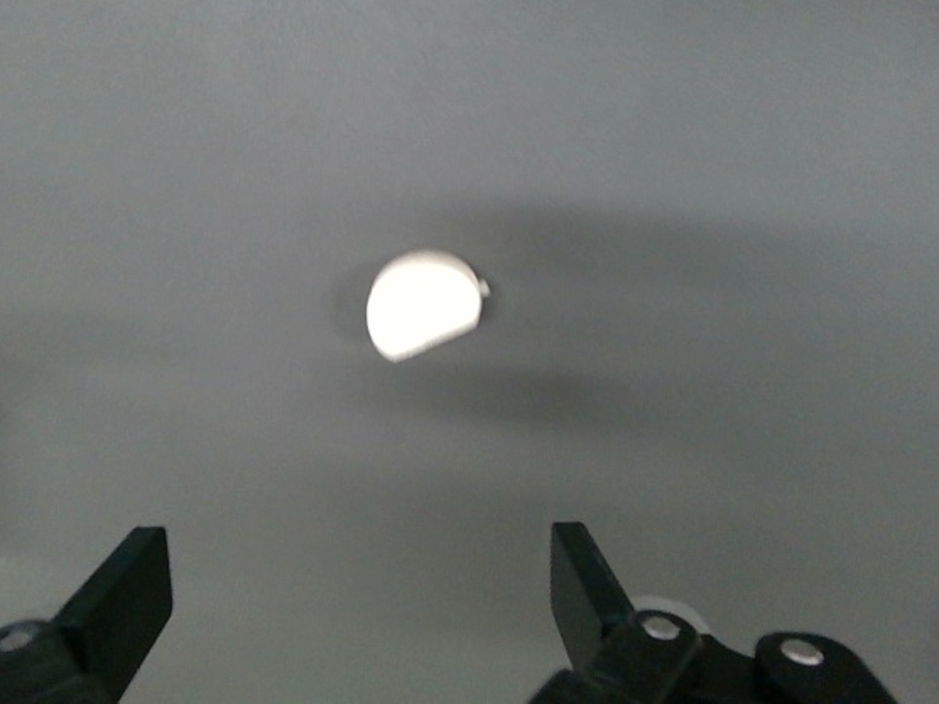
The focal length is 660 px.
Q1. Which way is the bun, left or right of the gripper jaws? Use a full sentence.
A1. With the gripper as reference, the bun sits to the right.

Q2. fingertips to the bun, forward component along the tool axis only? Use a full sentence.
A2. Depth-wise, along the approach, the bun lies in front of the fingers by 19.7 centimeters.

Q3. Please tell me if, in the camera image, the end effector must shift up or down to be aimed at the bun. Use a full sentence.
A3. Aiming the end effector at the bun requires, in the camera image, a move up.

